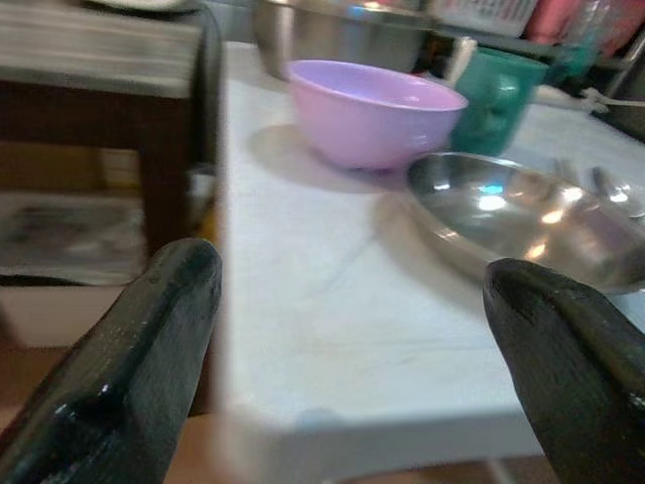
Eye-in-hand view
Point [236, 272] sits 8.2 inches from the camera.
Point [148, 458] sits 2.5 inches from the camera.
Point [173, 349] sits 2.8 inches from the camera.
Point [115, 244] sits 34.3 inches from the camera.
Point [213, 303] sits 3.8 inches from the camera.
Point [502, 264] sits 3.7 inches from the camera.
